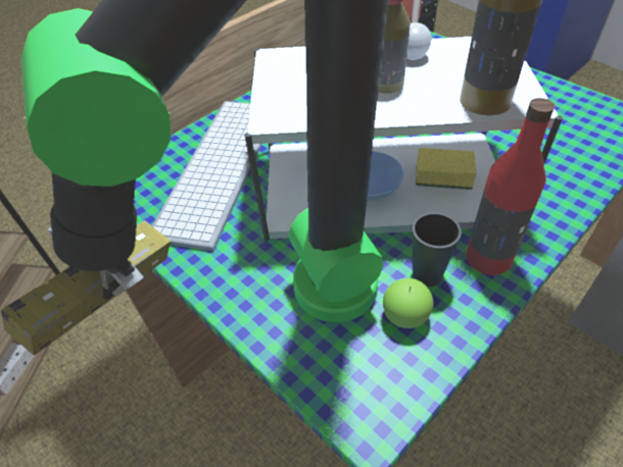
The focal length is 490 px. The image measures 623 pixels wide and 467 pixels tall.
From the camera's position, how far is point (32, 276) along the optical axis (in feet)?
5.904

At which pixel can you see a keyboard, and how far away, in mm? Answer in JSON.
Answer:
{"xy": [209, 183], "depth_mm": 963}

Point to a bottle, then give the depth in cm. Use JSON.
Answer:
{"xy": [511, 195], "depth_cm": 67.1}

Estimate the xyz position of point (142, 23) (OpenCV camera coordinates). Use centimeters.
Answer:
(-12.5, -15.5, 36.1)

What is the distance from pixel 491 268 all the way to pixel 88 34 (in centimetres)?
65.7

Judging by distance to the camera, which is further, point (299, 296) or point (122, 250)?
point (299, 296)

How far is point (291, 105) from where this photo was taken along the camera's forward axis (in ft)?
2.461

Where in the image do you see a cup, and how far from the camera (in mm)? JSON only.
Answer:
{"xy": [430, 256], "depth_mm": 724}

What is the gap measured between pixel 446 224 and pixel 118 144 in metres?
0.514

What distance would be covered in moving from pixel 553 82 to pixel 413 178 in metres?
0.508

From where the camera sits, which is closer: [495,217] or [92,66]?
[92,66]

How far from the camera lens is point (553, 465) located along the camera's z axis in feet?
4.848

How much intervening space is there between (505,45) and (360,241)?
0.315m

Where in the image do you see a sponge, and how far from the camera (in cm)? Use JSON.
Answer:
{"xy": [445, 168], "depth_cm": 89.4}

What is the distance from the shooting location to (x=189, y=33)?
37.5 centimetres

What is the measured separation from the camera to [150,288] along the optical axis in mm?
1322

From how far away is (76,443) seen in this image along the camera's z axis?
5.240 ft

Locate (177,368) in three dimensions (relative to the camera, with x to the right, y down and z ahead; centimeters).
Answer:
(-44.2, 44.5, 161.4)

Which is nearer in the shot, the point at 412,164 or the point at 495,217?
the point at 495,217

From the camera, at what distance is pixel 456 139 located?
1011 mm

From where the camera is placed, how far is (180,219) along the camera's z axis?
35.45 inches
